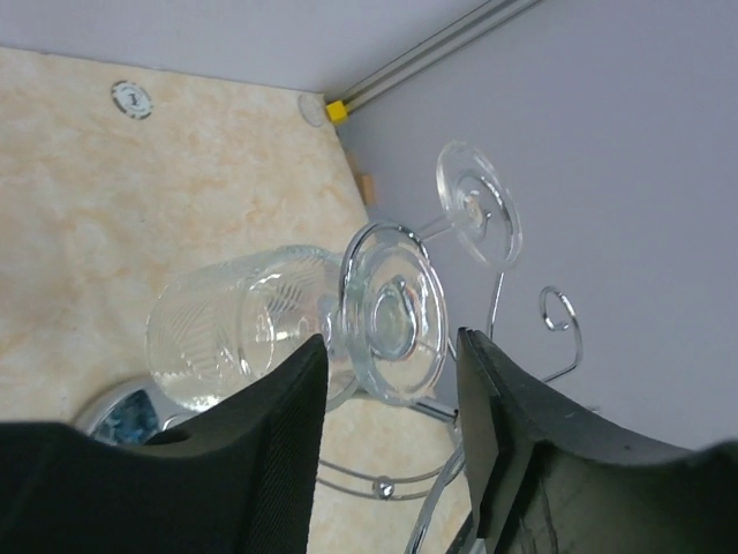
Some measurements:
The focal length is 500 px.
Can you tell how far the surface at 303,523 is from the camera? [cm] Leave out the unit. 11.0
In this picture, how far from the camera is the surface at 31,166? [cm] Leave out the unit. 42.2
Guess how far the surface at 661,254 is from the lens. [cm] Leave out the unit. 64.0
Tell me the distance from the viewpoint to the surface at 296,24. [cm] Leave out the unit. 56.9
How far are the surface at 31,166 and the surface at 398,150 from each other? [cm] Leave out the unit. 52.5
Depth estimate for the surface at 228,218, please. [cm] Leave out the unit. 57.1
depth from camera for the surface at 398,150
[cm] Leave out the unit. 81.7
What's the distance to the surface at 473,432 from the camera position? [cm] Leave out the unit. 11.9
